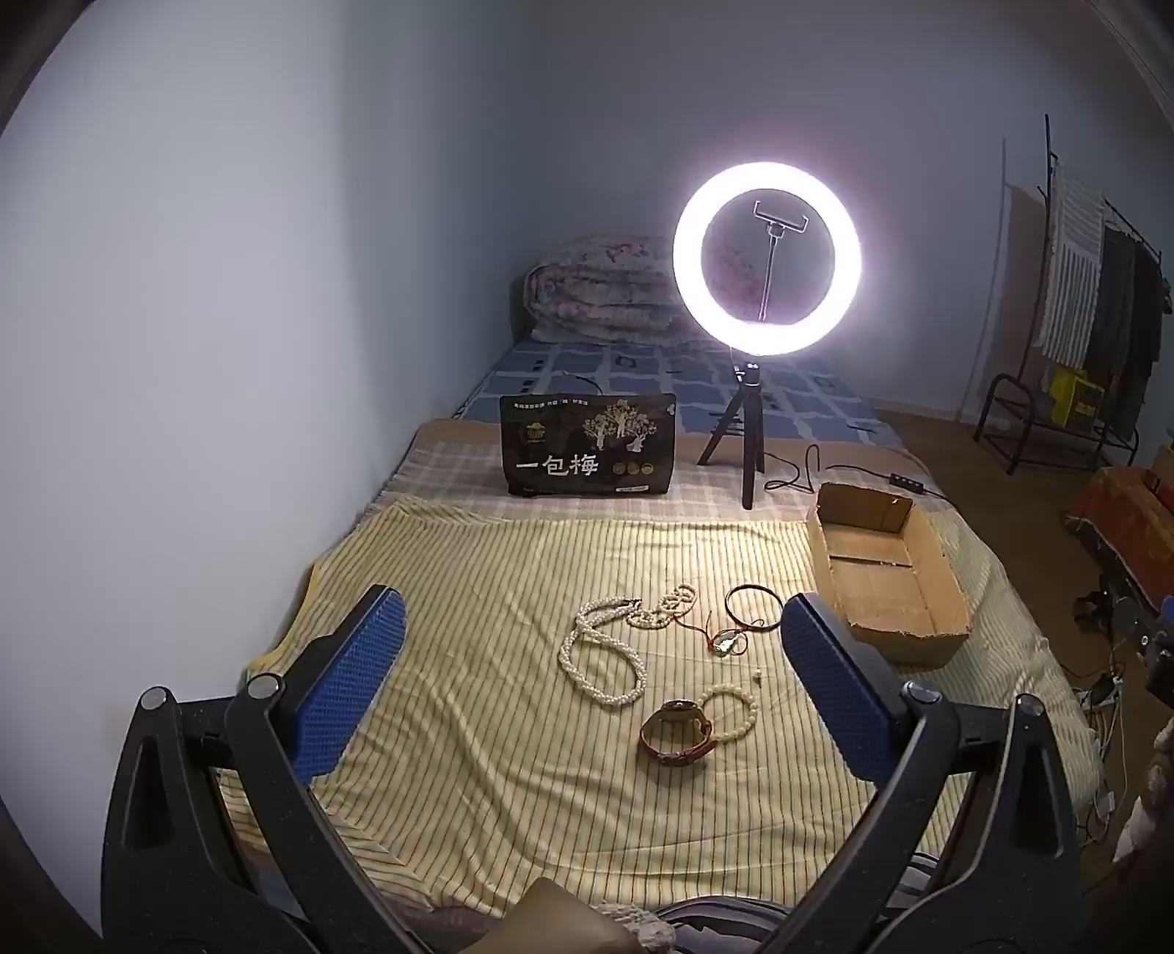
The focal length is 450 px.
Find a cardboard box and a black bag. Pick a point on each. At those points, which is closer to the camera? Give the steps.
Cardboard box: at (886, 577), depth: about 48.0 cm
Black bag: at (580, 445), depth: about 62.2 cm
Comparison: 48.0 < 62.2
Closer to the camera: cardboard box
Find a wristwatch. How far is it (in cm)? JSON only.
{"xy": [682, 710], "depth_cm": 34.2}
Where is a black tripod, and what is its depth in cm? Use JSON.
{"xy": [748, 372], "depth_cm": 60.8}
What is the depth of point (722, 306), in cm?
55.5
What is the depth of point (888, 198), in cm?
139.6
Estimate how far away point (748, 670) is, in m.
0.393
